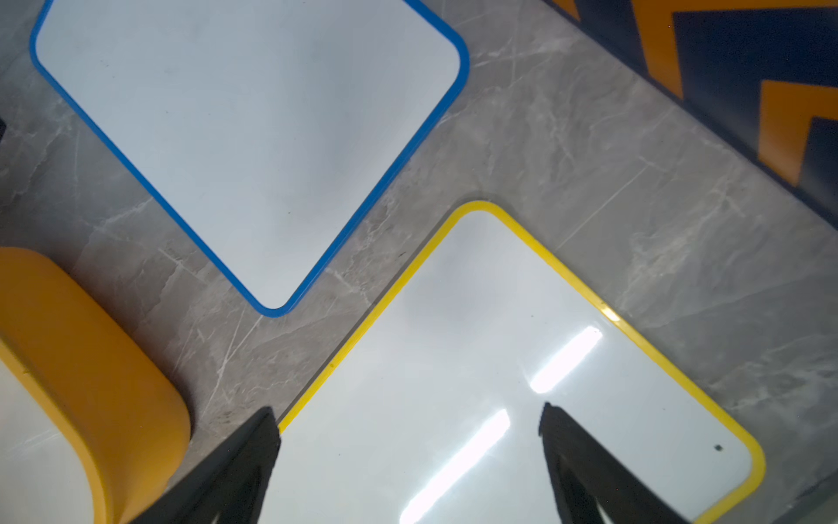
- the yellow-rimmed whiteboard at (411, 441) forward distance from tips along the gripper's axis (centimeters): 6.4
